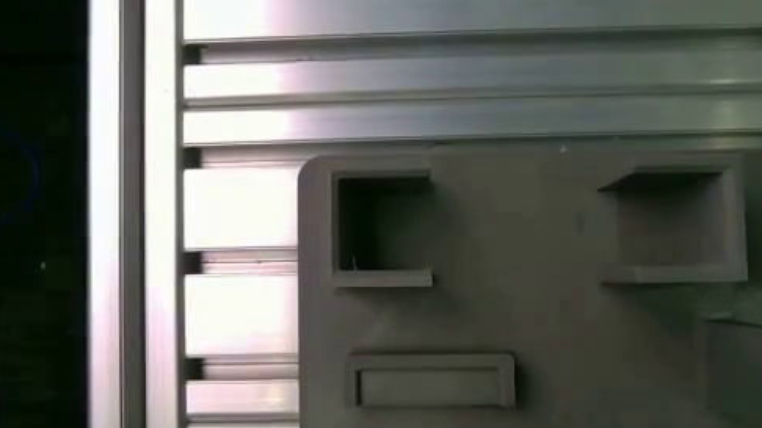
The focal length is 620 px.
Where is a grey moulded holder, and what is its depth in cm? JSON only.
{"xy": [676, 212], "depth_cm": 21.1}
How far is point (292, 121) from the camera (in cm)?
23.6
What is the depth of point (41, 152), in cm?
110.8
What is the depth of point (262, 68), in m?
0.237
